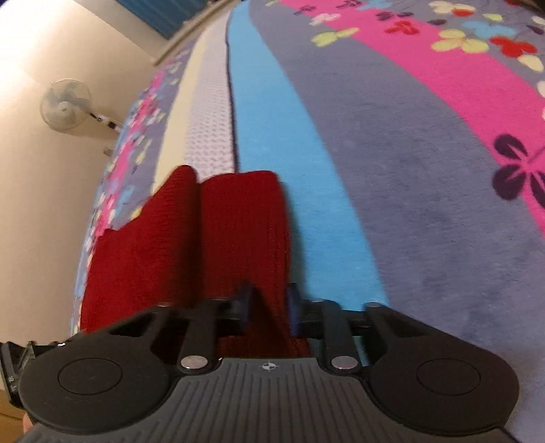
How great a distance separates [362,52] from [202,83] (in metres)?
0.43

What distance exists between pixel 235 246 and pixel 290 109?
0.624ft

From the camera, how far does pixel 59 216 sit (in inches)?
50.16

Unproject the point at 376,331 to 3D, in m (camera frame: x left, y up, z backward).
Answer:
(-0.034, -0.033, -0.072)

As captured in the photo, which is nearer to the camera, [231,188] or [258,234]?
[258,234]

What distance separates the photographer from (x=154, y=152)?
51.6cm

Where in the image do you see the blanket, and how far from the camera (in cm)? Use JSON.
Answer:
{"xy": [425, 170], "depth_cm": 15.9}

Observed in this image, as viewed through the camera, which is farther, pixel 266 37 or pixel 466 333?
pixel 266 37

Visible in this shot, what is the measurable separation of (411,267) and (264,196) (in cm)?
11.9

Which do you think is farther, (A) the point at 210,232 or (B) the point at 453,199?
(A) the point at 210,232

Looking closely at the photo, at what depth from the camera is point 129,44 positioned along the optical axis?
1341 mm

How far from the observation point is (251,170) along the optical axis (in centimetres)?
27.4

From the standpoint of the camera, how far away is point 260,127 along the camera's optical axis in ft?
0.99

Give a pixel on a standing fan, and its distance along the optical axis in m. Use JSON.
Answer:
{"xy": [66, 104], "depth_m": 1.256}

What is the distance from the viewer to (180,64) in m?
0.88

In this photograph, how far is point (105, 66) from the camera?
1.39 meters

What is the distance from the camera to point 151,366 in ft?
0.17

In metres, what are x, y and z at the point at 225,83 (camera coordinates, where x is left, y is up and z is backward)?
(0.088, 0.292, -0.450)

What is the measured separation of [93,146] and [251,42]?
1.89 meters
